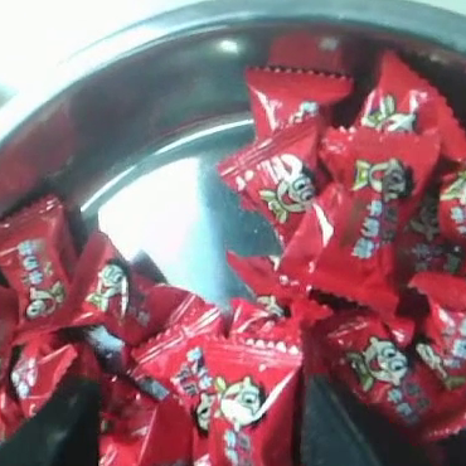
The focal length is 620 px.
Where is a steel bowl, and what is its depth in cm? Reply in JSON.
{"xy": [125, 131], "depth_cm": 19.0}
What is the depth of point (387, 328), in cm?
15.1
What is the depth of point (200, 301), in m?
0.186
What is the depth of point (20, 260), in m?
0.194
